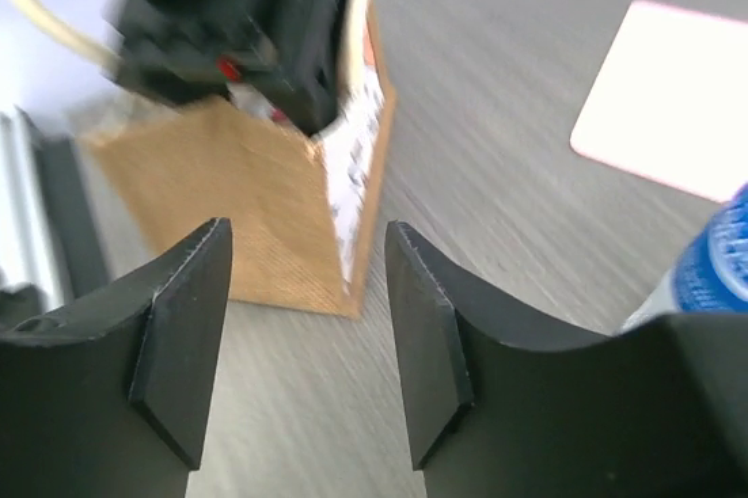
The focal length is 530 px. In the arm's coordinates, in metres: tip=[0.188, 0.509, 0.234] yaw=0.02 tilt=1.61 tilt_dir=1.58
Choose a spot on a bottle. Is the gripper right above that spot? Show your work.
Bottle: pixel (707, 281)
Going straight down, the gripper lands at: (354, 451)
Error right in the image ≈ 0.158 m
Error up in the image ≈ 0.027 m
Image right, in the arm's axes = (cos(yaw), sin(yaw)) = (cos(0.02), sin(0.02)) = (1.000, 0.020)
Image up, in the arm's axes = (-sin(yaw), cos(yaw)) = (-0.020, 1.000)
Move = error right * image right + error up * image up = 0.158 * (1.000, 0.020) + 0.027 * (-0.020, 1.000) = (0.157, 0.030) m
Target = tip + move = (0.188, 0.509) + (0.157, 0.030) = (0.345, 0.539) m
Distance to move = sqrt(0.157^2 + 0.030^2) = 0.160 m
Lined up (within 0.02 m)? 0.160 >= 0.02, so no
